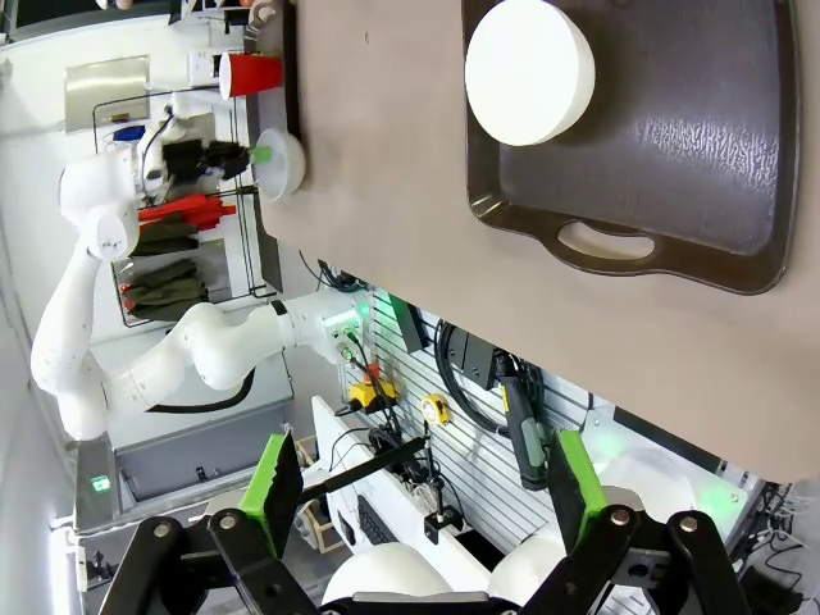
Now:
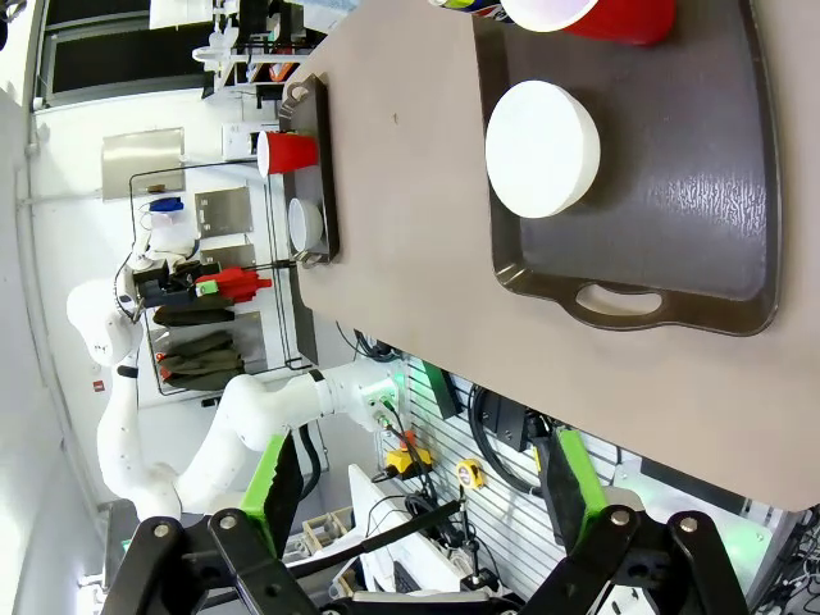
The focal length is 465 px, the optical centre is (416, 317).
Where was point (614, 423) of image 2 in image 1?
[596, 375]
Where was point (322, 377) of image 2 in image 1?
[285, 310]
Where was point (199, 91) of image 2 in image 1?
[165, 17]
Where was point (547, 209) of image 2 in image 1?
[532, 137]
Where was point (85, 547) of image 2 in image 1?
[55, 488]
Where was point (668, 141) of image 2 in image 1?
[672, 75]
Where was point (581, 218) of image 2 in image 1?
[568, 149]
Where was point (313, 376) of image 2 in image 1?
[276, 308]
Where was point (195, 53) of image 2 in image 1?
out of view
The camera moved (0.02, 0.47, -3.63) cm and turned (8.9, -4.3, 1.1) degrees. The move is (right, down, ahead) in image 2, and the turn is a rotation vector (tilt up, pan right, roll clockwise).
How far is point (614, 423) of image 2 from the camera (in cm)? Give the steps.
In image 1: (596, 375)
Lens distortion: too large to triangulate
Depth: about 39.5 cm
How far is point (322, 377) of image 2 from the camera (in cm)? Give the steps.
In image 1: (285, 310)
Lens distortion: small
With the camera's turn undone = (285, 310) rotated by (-8.9, 4.3, -1.1) degrees = (321, 384)
Parallax in y = 384 - 377 = 7 px, too small to triangulate
Depth: about 106.8 cm
